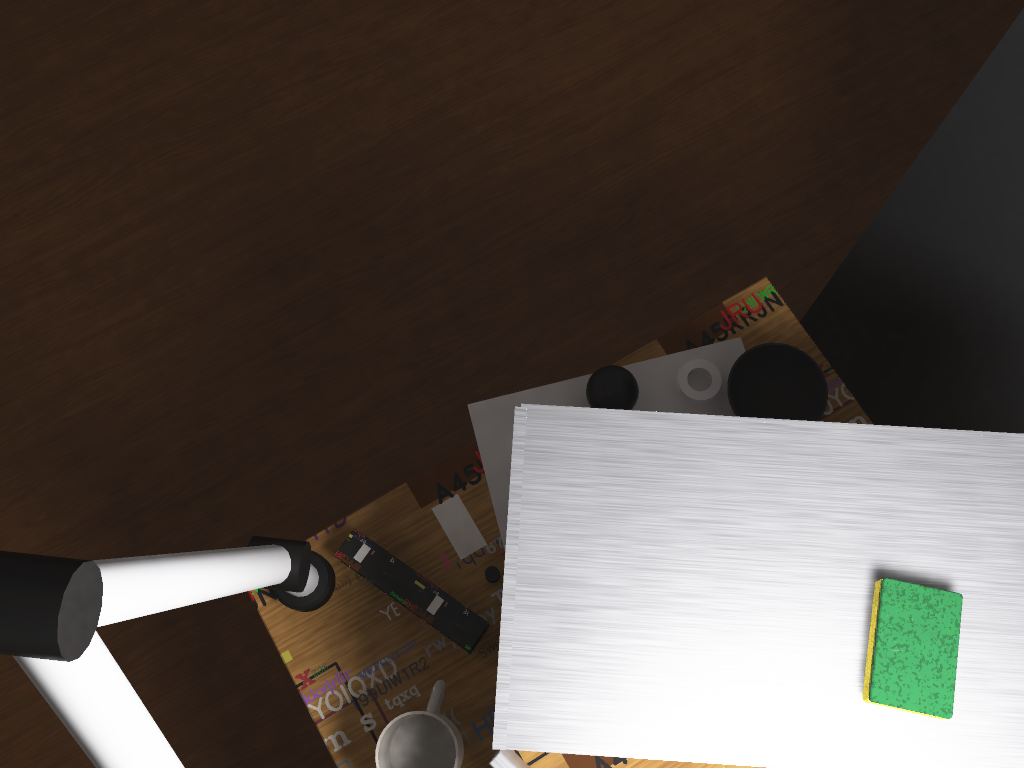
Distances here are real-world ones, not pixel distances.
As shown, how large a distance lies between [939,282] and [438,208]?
118.9cm

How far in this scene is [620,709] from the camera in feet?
2.996

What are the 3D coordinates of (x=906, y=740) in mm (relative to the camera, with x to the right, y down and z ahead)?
(343, 310, 904)

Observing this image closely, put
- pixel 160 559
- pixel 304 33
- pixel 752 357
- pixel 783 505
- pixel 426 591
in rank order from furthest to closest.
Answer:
pixel 304 33 > pixel 752 357 > pixel 426 591 > pixel 783 505 > pixel 160 559

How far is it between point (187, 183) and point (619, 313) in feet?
3.318

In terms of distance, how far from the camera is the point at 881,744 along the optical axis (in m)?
0.903

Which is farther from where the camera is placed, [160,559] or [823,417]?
[823,417]

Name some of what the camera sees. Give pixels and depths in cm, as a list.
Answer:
- mug (421, 738): 122.1 cm
- sponge (913, 648): 90.4 cm

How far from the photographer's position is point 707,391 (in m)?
1.332

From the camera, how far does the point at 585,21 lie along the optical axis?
2465 millimetres

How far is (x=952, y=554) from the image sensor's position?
0.953 m

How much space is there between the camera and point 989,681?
91.9 cm

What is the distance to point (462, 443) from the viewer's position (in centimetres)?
215.2

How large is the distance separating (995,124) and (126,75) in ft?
6.426

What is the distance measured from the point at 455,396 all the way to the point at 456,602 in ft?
3.224

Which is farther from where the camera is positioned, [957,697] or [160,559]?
[957,697]

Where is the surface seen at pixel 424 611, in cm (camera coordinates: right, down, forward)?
(-10.3, 26.8, 122.7)

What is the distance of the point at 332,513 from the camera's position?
210.9 centimetres
